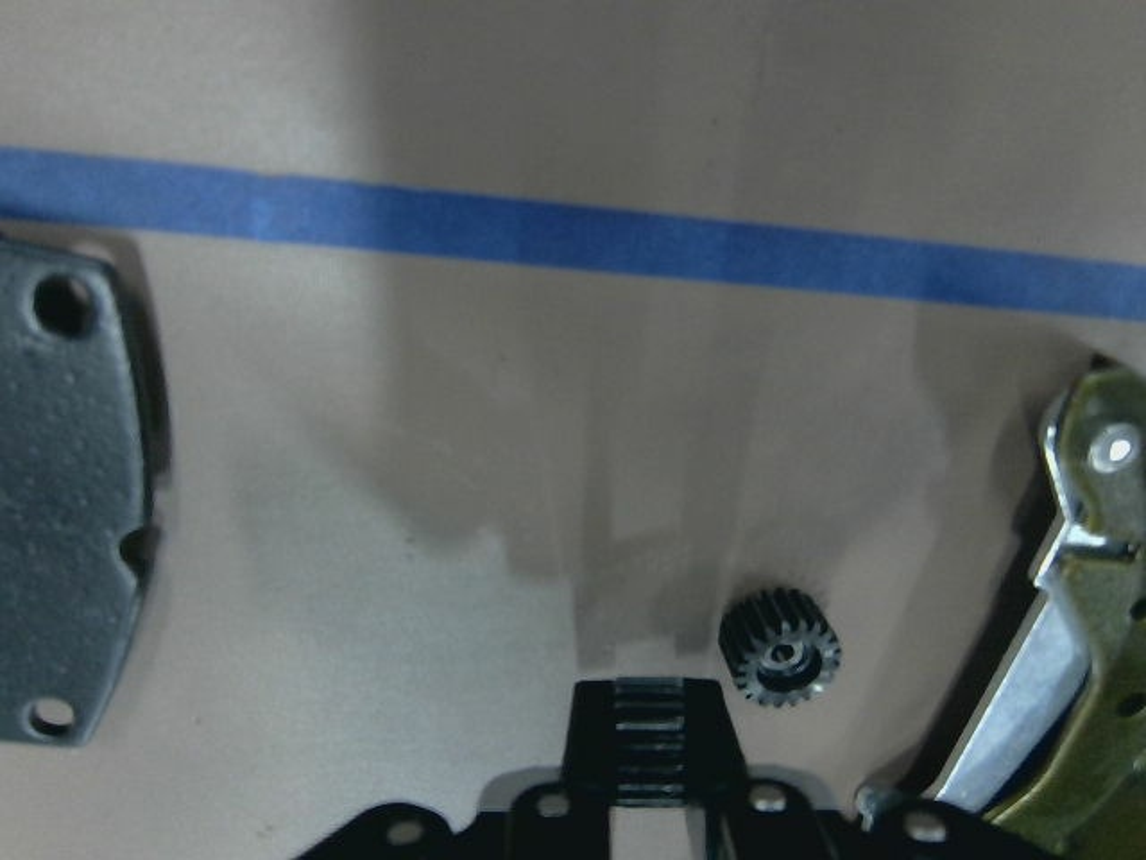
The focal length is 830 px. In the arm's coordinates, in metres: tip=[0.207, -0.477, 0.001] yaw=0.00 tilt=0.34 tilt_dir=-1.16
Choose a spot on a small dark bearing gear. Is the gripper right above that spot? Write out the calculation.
Small dark bearing gear: at (778, 640)
Where the gripper would land: (632, 698)
Gap right in the picture ≈ 0.025 m
Gap up in the picture ≈ 0.019 m
Picture right, in the arm's axes = (cos(yaw), sin(yaw)) = (cos(0.00), sin(0.00)) = (1.000, 0.000)
Picture up, in the arm's axes = (-sin(yaw), cos(yaw)) = (0.000, 1.000)
Move = gap right * picture right + gap up * picture up = 0.025 * (1.000, 0.000) + 0.019 * (0.000, 1.000) = (0.025, 0.019) m
New position = tip + move = (0.207, -0.477) + (0.025, 0.019) = (0.232, -0.458) m
Distance to move = sqrt(0.025^2 + 0.019^2) = 0.031 m
Lined up (within 0.02 m)? 0.031 >= 0.02, so no
